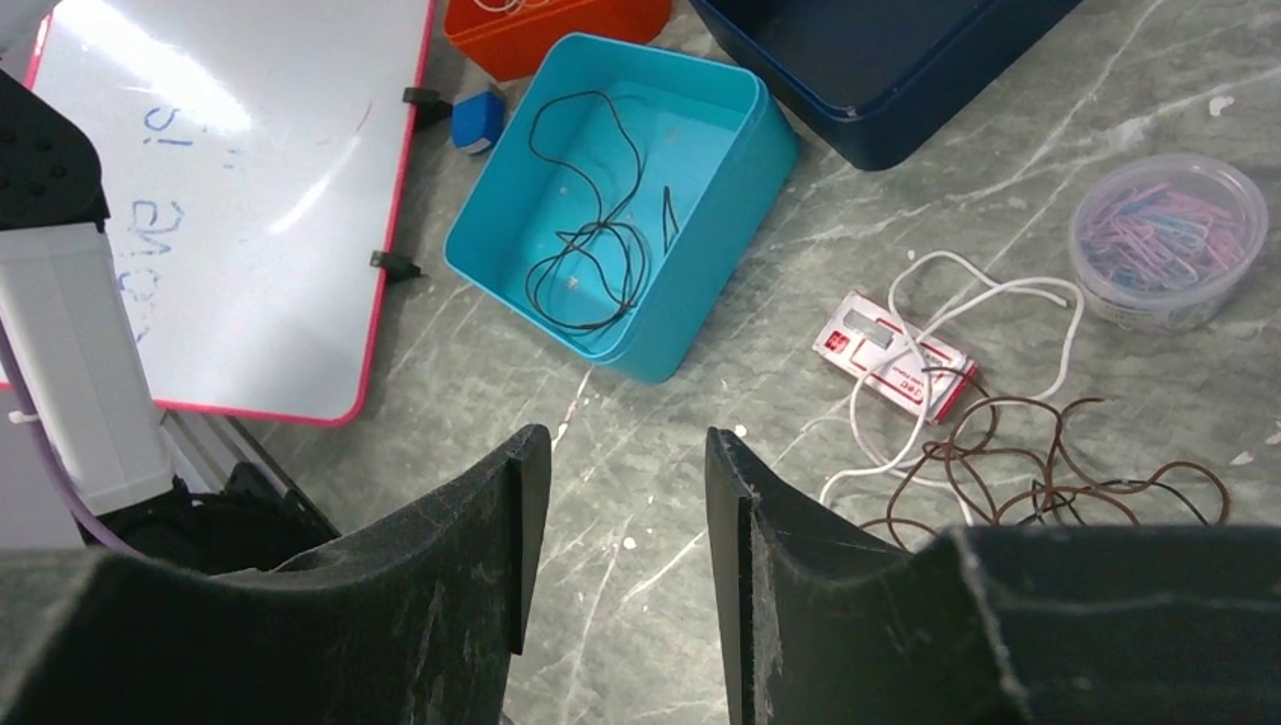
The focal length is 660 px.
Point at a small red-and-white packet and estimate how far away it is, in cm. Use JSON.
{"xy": [860, 339], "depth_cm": 33.1}
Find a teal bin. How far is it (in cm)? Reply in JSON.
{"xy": [691, 106], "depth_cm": 44.4}
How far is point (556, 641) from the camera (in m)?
0.40
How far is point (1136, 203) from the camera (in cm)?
25.0
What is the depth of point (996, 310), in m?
0.32
